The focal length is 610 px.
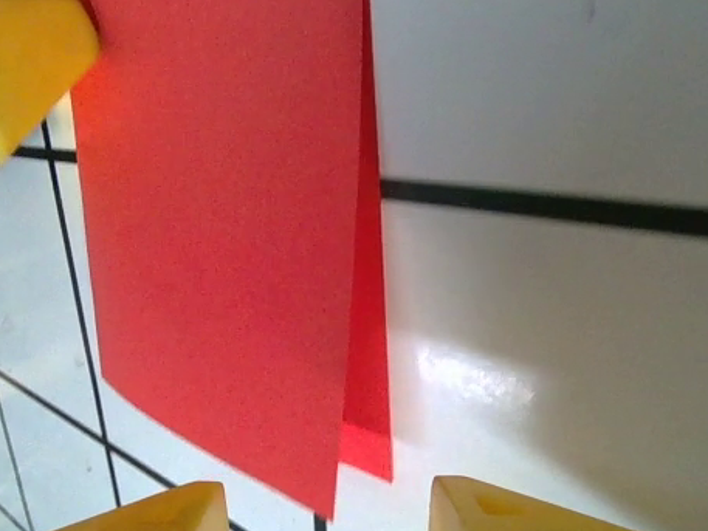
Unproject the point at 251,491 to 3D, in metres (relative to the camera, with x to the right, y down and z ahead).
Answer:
(-0.027, 0.059, 0.156)

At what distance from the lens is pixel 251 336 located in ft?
0.450

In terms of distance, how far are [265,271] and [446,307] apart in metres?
0.043

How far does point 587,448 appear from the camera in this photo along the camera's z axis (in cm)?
9.5

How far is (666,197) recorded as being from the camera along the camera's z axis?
7.9cm

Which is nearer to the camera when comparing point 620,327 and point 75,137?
point 620,327

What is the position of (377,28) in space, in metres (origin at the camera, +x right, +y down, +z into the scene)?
(0.004, -0.037, 0.098)

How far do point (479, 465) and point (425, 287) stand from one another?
33mm

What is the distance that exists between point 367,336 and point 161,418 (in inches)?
3.49

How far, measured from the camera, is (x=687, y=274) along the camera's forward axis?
8.0 centimetres

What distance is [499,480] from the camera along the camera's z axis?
107mm

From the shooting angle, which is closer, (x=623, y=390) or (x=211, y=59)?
(x=623, y=390)

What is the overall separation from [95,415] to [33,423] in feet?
0.209

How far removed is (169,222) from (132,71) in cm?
3.5

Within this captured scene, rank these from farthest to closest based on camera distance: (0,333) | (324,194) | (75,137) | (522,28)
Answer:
(0,333) → (75,137) → (324,194) → (522,28)

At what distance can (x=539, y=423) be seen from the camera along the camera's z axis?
0.099 metres

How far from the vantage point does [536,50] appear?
84 millimetres

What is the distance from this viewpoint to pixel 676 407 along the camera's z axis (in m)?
0.085

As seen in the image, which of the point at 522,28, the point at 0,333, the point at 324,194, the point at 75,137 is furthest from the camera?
the point at 0,333

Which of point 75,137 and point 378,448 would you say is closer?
point 378,448

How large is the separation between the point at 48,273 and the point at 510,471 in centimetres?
16.2

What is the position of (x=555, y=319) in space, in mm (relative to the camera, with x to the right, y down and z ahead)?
(30, 8, 93)

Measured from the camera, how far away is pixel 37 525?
285mm
